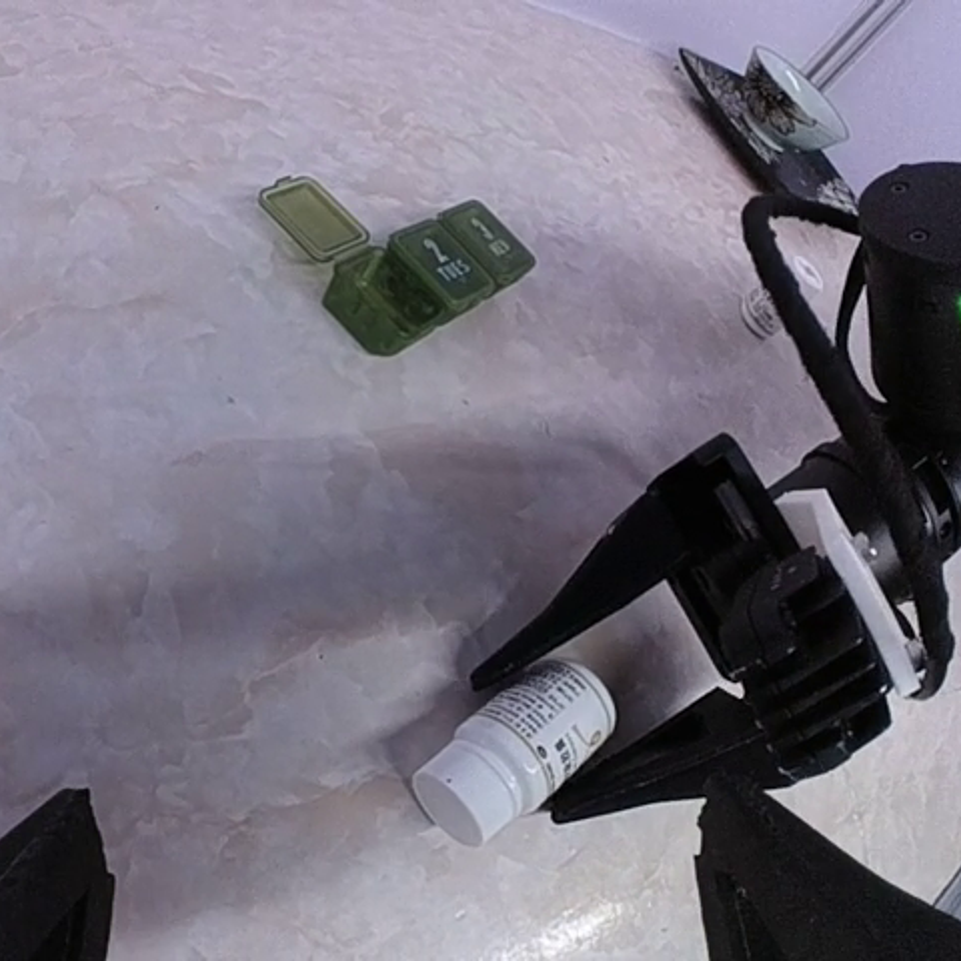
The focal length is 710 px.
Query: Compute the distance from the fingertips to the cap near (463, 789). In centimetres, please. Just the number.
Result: 8.7
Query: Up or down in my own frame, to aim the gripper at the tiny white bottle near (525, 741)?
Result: down
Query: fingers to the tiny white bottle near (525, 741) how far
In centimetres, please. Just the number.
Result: 9.8
